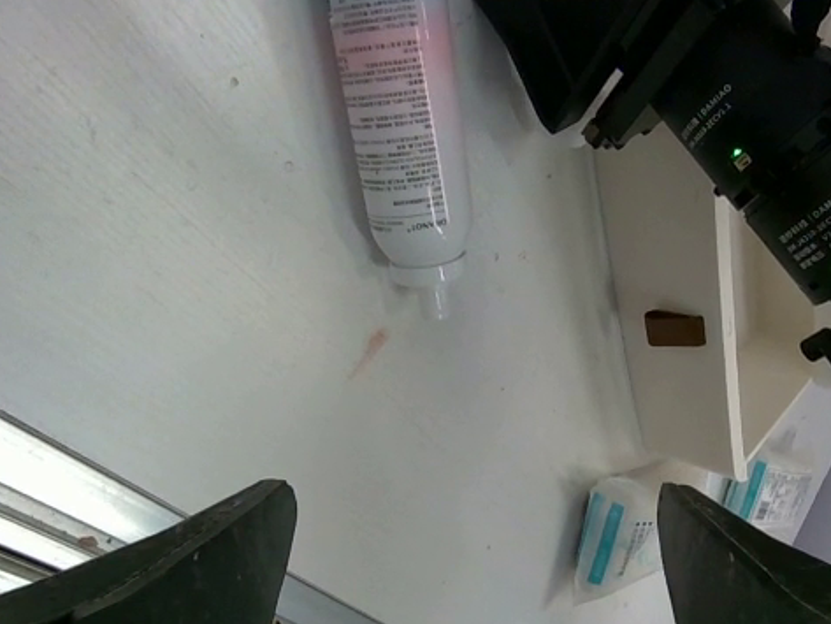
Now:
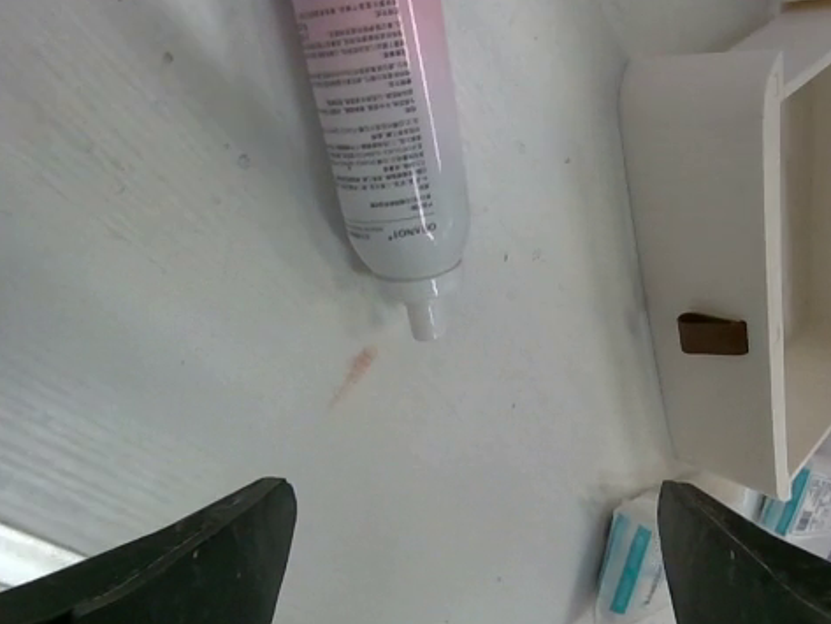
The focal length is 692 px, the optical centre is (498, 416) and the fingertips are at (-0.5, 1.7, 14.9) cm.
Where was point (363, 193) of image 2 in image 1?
[388, 193]
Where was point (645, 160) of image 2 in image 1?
[615, 177]
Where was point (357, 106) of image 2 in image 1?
[386, 122]
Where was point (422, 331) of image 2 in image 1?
[430, 312]
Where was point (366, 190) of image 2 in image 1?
[390, 191]
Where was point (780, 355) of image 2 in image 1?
[733, 348]
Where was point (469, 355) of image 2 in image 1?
[466, 341]
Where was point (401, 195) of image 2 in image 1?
[419, 195]
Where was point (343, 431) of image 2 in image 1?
[359, 401]
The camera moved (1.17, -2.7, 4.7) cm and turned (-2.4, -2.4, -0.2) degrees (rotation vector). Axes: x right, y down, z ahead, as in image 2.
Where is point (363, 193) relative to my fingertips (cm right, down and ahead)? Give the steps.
In image 1: (388, 193)
Lens distortion: small
With the camera's turn undone = (388, 193) rotated by (2.4, 2.4, 0.2) degrees = (417, 162)
Disparity in x = 417 − 363 = 54 px
Pixels from centre = 417 − 498 = -81 px
Depth = (focal length × move right − pixels from centre × move ahead) ÷ disparity = (692 × 1.17 − (-81) × 4.7) ÷ 54 = (809.64 − (-380.7)) ÷ 54 = 1190.34 ÷ 54 = 22.0 cm
Right of the camera = (x − centre x) × depth ÷ focal length = (363 − 498) × 22.0 ÷ 692 = -4.3 cm
Down from the camera = (y − centre y) × depth ÷ focal length = (193 − 416) × 22.0 ÷ 692 = -7.1 cm
Offset = (right, down, depth) − fingertips = (-4.3, -7.1, 22.0) − (-0.5, 1.7, 14.9) = (-3.8, -8.8, 7.1) cm
Is that point where the fingertips would close? no
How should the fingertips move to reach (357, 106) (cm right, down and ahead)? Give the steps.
In image 1: (386, 122)
Lens distortion: small
With the camera's turn undone = (386, 122) rotated by (2.4, 2.4, 0.2) degrees = (415, 89)
Disparity in x = 415 − 357 = 58 px
Pixels from centre = 415 − 498 = -83 px
Depth = (focal length × move right − pixels from centre × move ahead) ÷ disparity = (692 × 1.17 − (-83) × 4.7) ÷ 58 = (809.64 − (-390.1)) ÷ 58 = 1199.74 ÷ 58 = 20.7 cm
Right of the camera = (x − centre x) × depth ÷ focal length = (357 − 498) × 20.7 ÷ 692 = -4.2 cm
Down from the camera = (y − centre y) × depth ÷ focal length = (106 − 416) × 20.7 ÷ 692 = -9.3 cm
Offset = (right, down, depth) − fingertips = (-4.2, -9.3, 20.7) − (-0.5, 1.7, 14.9) = (-3.7, -11.0, 5.8) cm
Is that point where the fingertips would close? no
